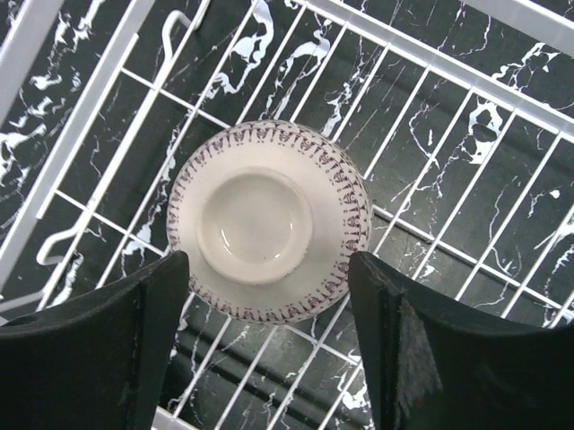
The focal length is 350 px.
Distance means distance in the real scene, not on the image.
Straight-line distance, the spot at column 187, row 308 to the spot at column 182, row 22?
19.5 centimeters.
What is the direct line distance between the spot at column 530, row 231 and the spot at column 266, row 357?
20.1 centimeters.
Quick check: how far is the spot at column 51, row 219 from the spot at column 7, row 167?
5.1 centimeters.
